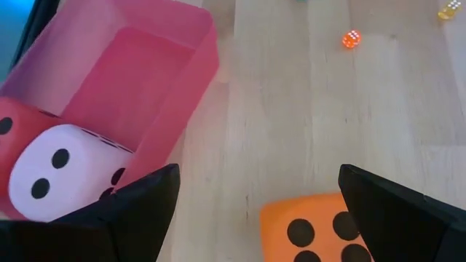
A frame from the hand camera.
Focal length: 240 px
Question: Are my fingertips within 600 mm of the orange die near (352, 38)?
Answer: Yes

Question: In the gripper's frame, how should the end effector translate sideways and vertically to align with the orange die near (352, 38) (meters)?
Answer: right by 0.124, then up by 0.065

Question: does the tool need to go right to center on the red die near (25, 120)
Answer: No

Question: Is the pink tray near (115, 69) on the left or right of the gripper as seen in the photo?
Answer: left

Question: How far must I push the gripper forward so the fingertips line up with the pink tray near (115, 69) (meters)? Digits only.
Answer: 0.232

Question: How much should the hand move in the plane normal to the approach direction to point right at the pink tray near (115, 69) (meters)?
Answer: left by 0.174, then up by 0.028

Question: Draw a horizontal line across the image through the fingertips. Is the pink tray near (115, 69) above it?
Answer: Yes

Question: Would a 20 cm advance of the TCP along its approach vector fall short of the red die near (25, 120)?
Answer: No

